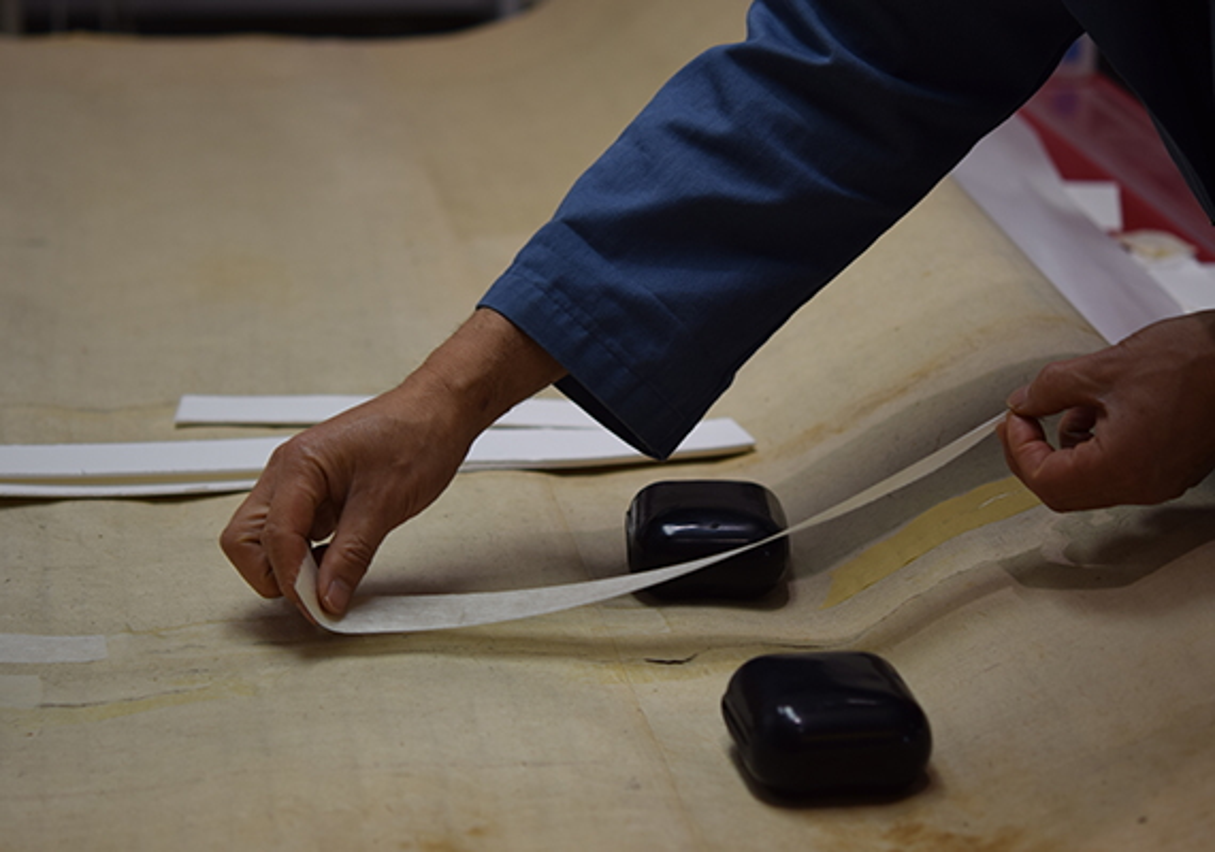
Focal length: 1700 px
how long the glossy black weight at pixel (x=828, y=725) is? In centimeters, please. 11.0
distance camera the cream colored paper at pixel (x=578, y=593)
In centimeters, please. 107.0
